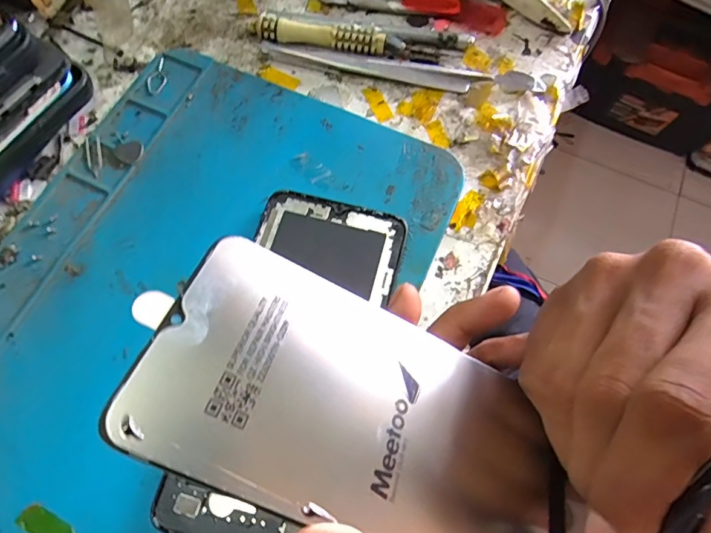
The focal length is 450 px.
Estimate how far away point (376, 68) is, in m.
0.27
